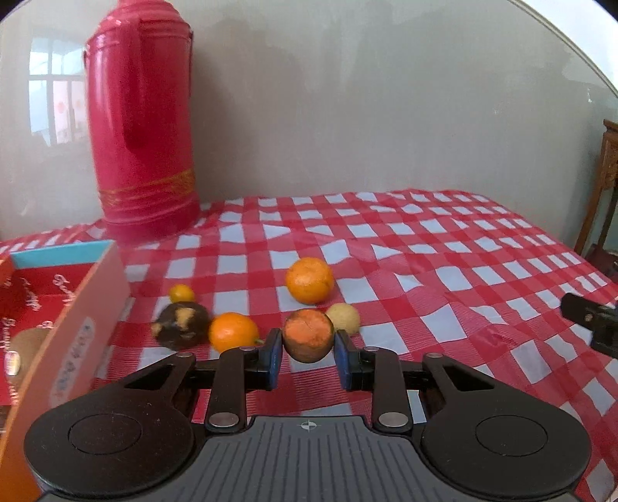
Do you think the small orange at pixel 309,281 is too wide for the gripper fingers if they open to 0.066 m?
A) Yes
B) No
B
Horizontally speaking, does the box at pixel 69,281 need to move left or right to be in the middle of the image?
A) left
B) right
B
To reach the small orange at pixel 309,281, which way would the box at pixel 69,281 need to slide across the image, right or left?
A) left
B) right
B
